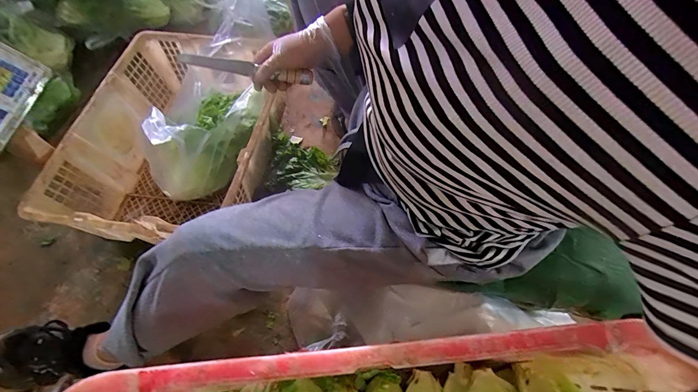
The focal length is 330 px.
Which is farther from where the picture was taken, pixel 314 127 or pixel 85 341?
pixel 314 127

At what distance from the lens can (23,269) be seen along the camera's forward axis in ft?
2.515

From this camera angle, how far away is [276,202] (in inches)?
17.14

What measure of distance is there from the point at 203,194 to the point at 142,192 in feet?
0.510

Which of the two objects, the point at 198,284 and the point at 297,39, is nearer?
the point at 198,284

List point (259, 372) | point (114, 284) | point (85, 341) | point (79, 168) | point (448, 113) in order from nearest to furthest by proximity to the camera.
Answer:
point (448, 113) < point (259, 372) < point (85, 341) < point (79, 168) < point (114, 284)

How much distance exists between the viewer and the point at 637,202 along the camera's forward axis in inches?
5.61

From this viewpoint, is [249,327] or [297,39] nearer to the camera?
[297,39]

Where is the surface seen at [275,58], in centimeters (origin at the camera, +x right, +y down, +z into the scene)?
(-10.8, -20.3, 47.9)

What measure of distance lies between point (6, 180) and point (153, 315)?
0.720 metres

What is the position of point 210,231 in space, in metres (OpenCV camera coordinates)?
(-0.165, 0.043, 0.389)

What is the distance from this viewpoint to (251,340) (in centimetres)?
65.5

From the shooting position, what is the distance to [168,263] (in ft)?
1.256

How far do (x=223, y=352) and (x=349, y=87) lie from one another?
576mm

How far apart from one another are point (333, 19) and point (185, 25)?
0.813 meters

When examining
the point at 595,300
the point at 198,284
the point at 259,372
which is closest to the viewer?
the point at 259,372

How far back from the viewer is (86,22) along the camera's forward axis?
0.961 m

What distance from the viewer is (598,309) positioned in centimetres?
45.4

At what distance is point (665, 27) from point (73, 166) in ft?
2.589

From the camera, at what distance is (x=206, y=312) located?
0.447 m

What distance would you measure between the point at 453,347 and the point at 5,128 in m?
0.762

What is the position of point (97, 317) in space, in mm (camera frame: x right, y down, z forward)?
(-540, 261, 700)

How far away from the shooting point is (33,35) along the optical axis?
2.663ft
